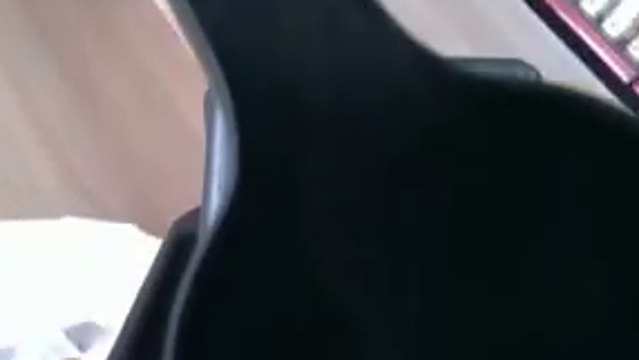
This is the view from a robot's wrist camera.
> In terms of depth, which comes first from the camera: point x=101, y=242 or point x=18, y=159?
Point x=101, y=242
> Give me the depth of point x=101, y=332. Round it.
46 cm
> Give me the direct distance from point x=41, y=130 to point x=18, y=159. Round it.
4 cm
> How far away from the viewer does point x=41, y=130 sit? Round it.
57 cm
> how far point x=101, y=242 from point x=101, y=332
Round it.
6 cm
